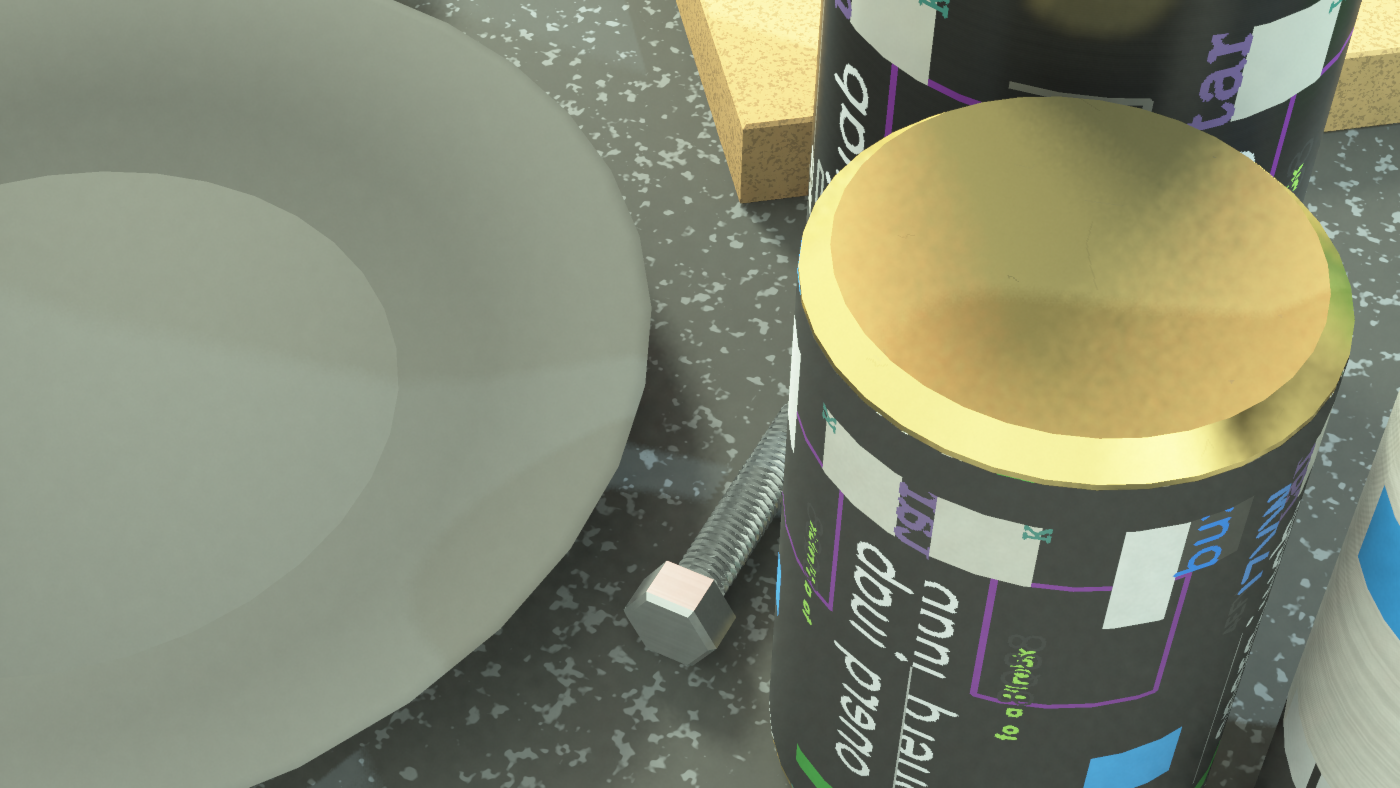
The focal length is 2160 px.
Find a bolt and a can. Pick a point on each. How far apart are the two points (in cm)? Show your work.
Bolt: pixel (698, 587), depth ≈ 36.7 cm
Can: pixel (1042, 448), depth ≈ 26.5 cm
Offset across the image ≈ 5.0 cm
Depth offset = 36.7 - 26.5 = 10.2 cm
Straight-line distance = sqrt(offset across the image^2 + depth offset^2) = sqrt(5.0^2 + 10.2^2) = 11.4 cm
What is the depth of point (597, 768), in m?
0.360
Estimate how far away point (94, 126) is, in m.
0.459
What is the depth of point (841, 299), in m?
0.281
